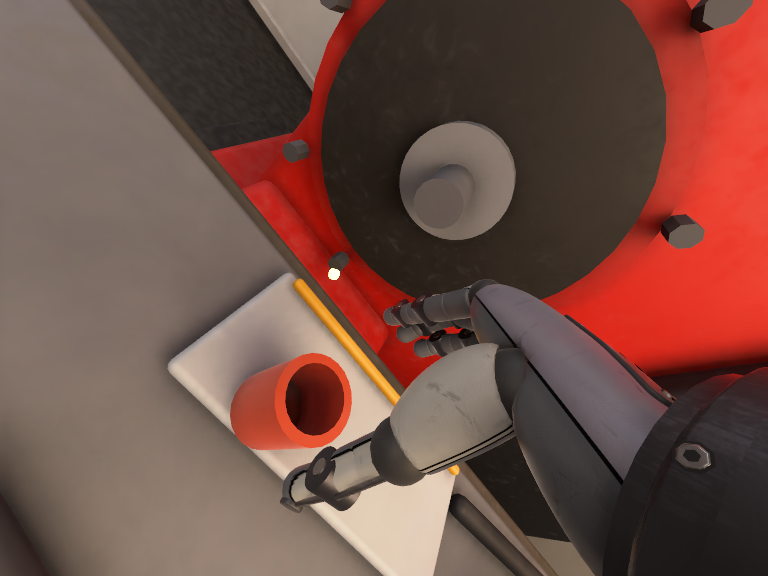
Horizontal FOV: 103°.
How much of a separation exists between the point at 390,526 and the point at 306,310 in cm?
19.1

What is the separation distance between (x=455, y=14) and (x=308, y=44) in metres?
1.973

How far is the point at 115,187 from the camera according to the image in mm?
211

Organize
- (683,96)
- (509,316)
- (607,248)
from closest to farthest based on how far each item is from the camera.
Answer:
(509,316) → (683,96) → (607,248)

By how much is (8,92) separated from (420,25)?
427 mm

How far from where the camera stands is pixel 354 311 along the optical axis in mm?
762

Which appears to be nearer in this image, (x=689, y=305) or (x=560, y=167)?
(x=560, y=167)

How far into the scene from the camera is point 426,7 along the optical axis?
1.301 feet

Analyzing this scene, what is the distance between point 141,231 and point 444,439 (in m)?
0.243

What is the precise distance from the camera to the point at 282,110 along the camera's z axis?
1.720 meters

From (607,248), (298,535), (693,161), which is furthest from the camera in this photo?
(607,248)

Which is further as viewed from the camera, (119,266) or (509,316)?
(119,266)

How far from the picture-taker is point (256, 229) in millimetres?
280

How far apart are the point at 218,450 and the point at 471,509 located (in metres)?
0.265

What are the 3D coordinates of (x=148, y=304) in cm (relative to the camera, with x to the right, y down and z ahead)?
(-15.5, 1.1, 20.0)

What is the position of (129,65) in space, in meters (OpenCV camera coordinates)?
(-0.225, -0.197, 0.268)

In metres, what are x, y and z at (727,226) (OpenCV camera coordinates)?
(0.492, -0.088, 0.434)

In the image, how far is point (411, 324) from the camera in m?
0.169

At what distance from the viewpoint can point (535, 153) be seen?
1.420 ft

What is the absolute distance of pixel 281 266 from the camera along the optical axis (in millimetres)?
285

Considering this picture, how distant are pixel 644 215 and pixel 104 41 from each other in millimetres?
646

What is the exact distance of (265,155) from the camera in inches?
42.29
